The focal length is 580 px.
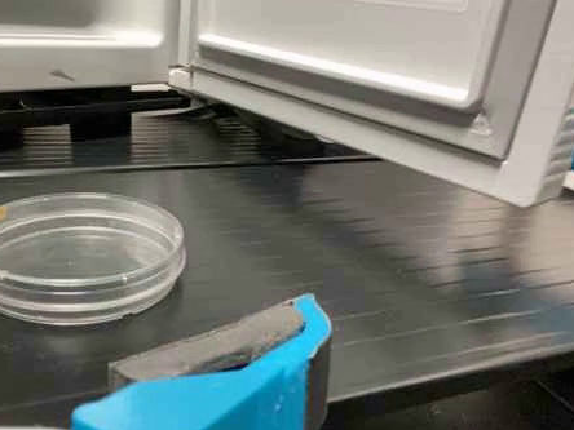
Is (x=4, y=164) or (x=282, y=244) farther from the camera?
(x=4, y=164)

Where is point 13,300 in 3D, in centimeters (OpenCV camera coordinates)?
(-10.5, 3.3, 21.5)

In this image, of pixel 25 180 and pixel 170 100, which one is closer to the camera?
pixel 25 180

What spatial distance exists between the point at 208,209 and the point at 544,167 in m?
0.18

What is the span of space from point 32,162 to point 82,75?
98 mm

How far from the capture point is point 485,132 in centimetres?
30.5

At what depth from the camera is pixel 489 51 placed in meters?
0.29

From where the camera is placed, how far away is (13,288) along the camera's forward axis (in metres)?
0.21

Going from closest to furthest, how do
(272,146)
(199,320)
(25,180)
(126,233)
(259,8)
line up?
1. (199,320)
2. (126,233)
3. (25,180)
4. (259,8)
5. (272,146)

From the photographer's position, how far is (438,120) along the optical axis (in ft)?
1.06

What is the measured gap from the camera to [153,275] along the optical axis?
23.6 cm

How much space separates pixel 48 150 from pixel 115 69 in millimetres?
102

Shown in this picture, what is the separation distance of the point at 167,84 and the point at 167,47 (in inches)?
1.53

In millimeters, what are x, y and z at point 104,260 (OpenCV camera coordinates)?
(-88, 22, 272)

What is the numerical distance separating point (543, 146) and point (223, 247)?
0.529 ft

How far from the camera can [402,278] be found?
297 millimetres

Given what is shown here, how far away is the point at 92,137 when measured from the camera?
1.569 feet

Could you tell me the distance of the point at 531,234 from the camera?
1.241 feet

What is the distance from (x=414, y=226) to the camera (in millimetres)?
366

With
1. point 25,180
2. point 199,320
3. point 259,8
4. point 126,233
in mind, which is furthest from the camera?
point 259,8

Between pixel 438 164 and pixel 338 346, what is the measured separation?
143 millimetres

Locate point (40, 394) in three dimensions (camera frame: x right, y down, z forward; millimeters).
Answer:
(-81, 59, 183)

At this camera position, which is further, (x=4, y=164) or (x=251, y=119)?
(x=251, y=119)
